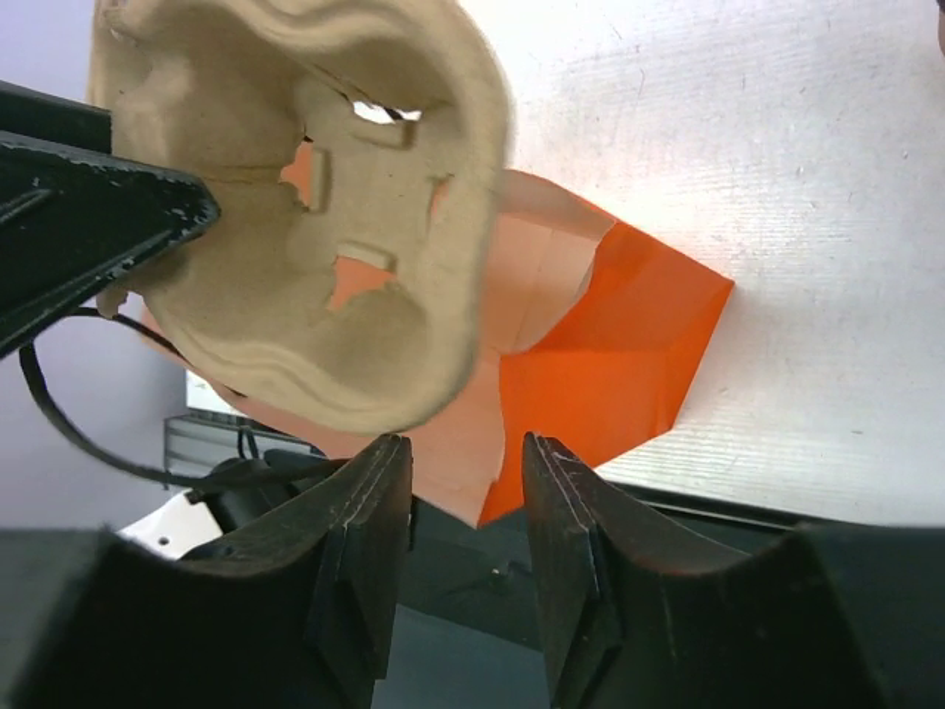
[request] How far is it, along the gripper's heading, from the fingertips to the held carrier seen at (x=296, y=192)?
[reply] Approximately 65 mm.
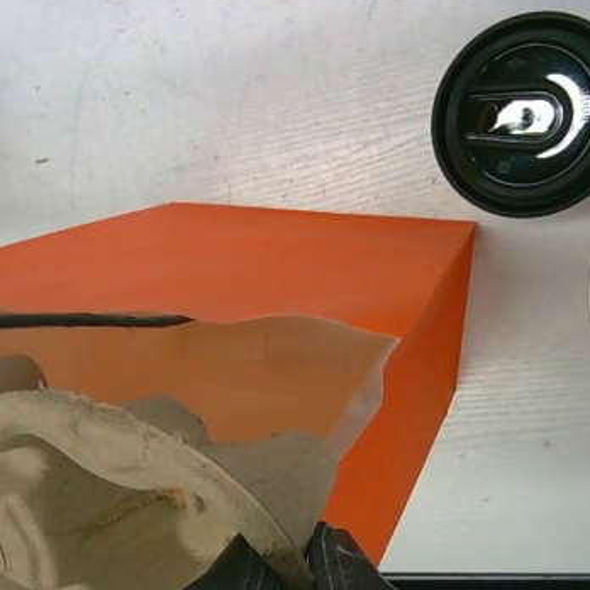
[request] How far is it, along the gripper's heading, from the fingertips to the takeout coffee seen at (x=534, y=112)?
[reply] Approximately 195 mm.
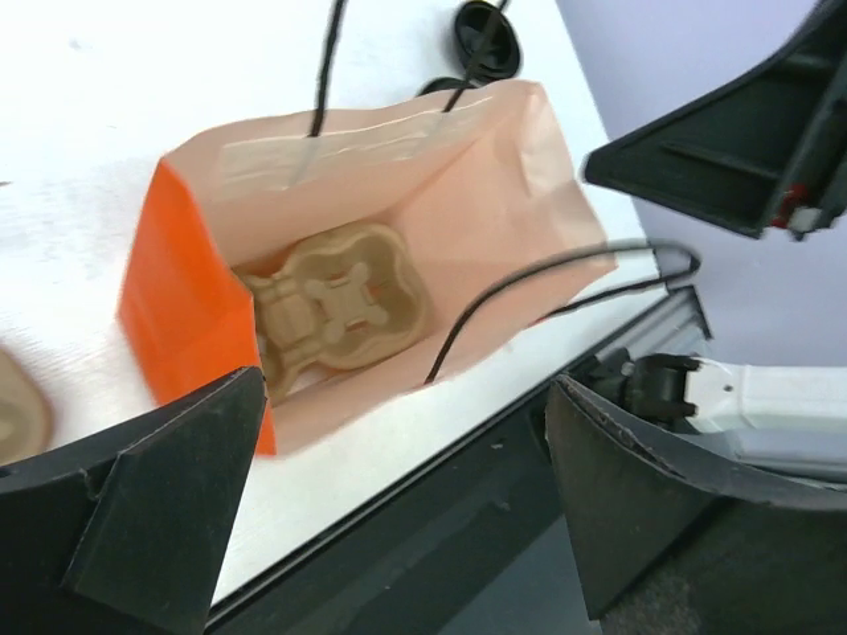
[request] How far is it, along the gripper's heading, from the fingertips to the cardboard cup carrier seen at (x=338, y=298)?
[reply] Approximately 203 mm.
